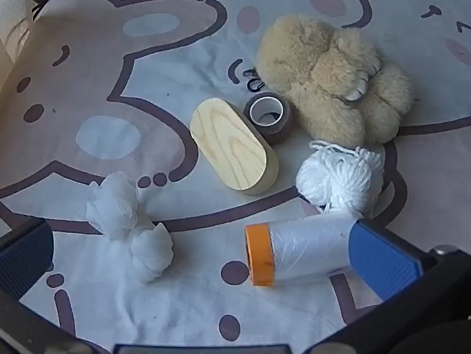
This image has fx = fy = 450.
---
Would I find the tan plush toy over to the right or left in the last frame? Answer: Right.
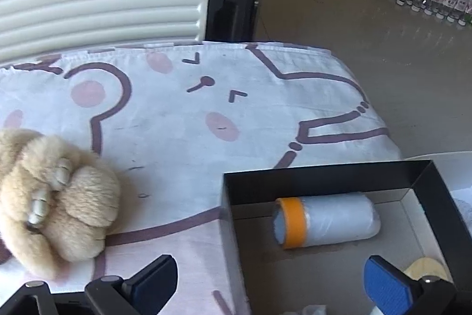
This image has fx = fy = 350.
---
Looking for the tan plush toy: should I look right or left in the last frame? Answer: Left.
